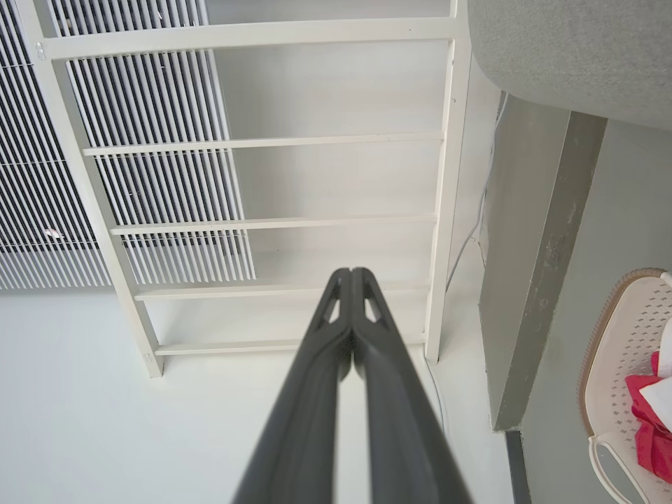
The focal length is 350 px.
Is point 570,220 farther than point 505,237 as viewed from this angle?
No

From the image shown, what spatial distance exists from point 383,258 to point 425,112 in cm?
47.8

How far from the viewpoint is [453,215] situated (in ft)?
2.765

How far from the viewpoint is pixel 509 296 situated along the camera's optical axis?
0.878 metres

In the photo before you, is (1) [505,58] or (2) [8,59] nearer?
(1) [505,58]

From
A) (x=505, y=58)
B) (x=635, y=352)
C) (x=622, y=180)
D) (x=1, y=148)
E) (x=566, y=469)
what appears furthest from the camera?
(x=1, y=148)

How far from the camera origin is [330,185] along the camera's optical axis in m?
1.082

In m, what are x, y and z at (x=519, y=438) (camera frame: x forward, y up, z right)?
(0.987, -0.550, 0.543)

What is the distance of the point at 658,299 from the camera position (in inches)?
16.58

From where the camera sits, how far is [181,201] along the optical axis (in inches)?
35.41

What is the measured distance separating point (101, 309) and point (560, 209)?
140.2 cm

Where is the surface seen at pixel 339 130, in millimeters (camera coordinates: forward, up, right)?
(1008, 359, 15)

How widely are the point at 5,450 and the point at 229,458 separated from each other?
73.1 cm

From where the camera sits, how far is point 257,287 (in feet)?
3.108

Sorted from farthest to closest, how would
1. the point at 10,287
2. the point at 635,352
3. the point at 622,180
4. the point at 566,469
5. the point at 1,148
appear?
the point at 10,287 > the point at 1,148 > the point at 566,469 > the point at 622,180 > the point at 635,352

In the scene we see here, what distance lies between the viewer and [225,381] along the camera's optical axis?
3.574 feet

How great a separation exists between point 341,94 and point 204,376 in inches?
37.76

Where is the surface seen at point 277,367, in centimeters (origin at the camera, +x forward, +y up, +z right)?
(109.0, -36.6, -18.1)

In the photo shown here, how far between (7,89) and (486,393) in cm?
159.2

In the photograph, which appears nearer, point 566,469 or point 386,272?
point 566,469

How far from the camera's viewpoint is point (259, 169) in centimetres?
106.3

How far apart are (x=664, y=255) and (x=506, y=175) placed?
1.404 ft

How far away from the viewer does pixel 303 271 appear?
115.9cm
